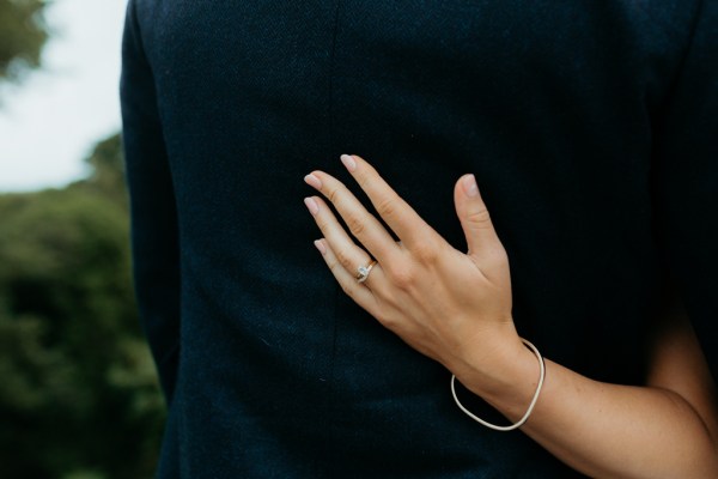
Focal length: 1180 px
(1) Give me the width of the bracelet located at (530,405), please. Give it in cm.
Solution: Looks like 5.6 centimetres.
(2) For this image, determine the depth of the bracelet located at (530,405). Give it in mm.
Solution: 755 millimetres from the camera.
